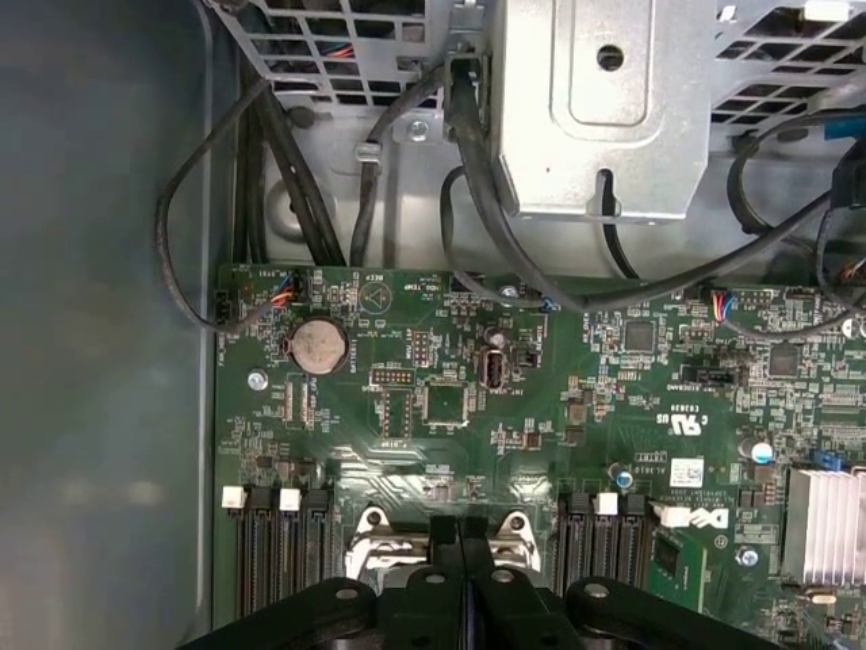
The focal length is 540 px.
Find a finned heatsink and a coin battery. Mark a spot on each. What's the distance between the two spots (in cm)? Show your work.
Finned heatsink: at (823, 523), depth ≈ 20.2 cm
Coin battery: at (317, 345), depth ≈ 19.9 cm
Offset in the image plane ≈ 20.3 cm
Depth offset = 20.2 - 19.9 = 0.3 cm
Straight-line distance = sqrt(offset in the image plane^2 + depth offset^2) = sqrt(20.3^2 + 0.3^2) = 20.3 cm
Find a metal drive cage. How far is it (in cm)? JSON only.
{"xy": [608, 107], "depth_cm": 12.1}
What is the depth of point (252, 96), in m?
0.185
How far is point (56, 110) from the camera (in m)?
0.115
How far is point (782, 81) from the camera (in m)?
0.170
